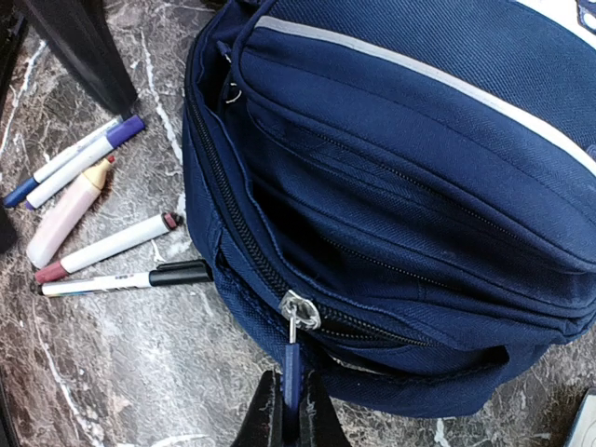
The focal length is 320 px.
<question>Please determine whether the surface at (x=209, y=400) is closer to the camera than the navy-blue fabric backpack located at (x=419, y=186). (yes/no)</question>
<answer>no</answer>
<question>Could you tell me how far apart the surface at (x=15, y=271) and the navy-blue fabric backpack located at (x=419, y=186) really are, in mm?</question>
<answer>293 mm</answer>
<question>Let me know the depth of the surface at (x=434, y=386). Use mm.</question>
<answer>111 mm</answer>
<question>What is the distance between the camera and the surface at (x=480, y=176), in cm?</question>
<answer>10.6 cm</answer>
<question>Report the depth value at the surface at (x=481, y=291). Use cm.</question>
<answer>10.7 cm</answer>
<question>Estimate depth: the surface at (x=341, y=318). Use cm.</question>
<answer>9.7 cm</answer>
